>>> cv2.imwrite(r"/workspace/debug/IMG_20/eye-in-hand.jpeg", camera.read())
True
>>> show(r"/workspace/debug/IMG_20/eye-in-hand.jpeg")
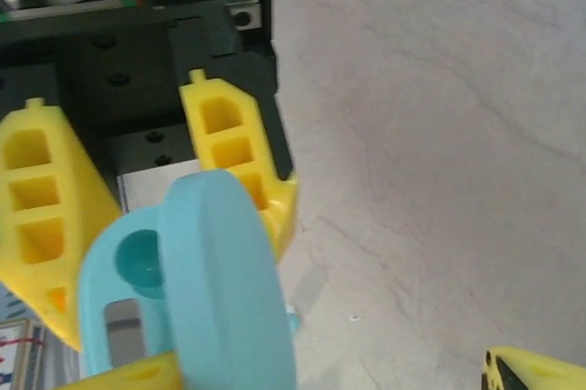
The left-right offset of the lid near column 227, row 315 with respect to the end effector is 2.1 cm left.
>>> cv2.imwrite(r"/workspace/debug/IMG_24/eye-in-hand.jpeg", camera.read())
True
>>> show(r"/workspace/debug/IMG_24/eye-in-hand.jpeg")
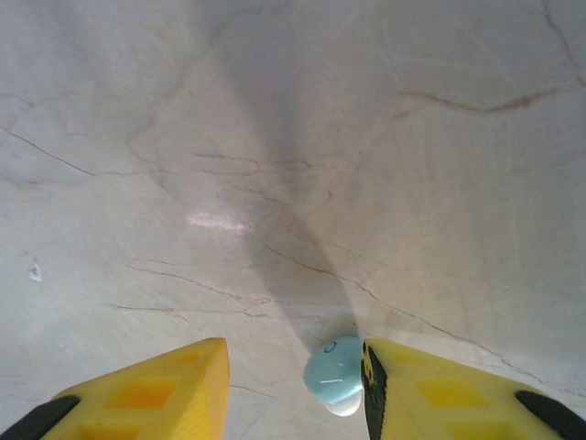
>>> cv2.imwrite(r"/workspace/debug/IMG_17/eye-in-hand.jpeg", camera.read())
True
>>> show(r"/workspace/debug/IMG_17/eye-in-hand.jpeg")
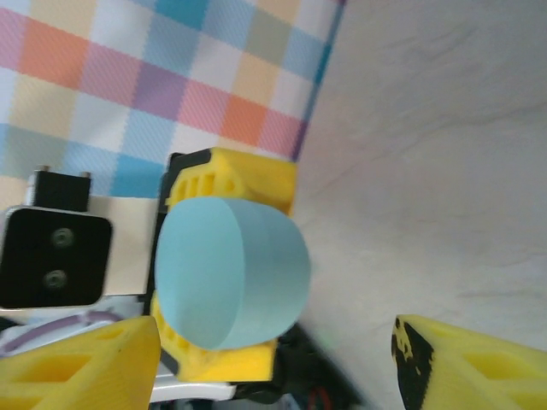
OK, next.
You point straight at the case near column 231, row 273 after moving 1.0 cm left and 2.4 cm up.
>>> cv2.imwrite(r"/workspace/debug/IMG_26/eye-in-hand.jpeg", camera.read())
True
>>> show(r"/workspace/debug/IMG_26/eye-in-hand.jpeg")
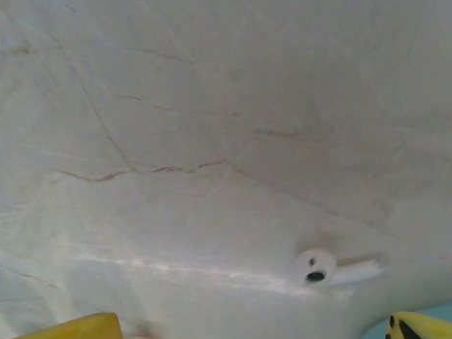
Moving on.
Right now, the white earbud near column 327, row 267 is 6.1 cm from the gripper tips.
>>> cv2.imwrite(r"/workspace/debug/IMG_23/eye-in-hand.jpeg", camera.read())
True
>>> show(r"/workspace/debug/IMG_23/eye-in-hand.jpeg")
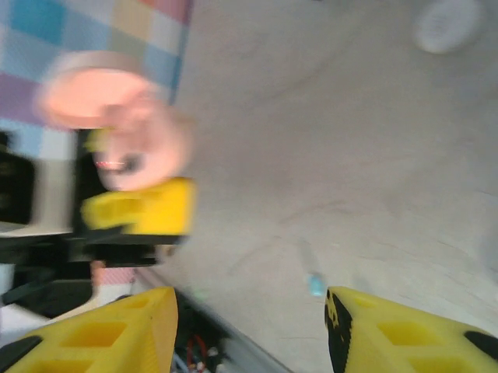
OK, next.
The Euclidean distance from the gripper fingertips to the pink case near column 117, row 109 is 11.5 cm.
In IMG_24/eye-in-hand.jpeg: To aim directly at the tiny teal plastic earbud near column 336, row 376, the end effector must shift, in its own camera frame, down.
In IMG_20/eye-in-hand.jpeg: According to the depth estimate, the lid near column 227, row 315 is 8.2 cm from the camera.
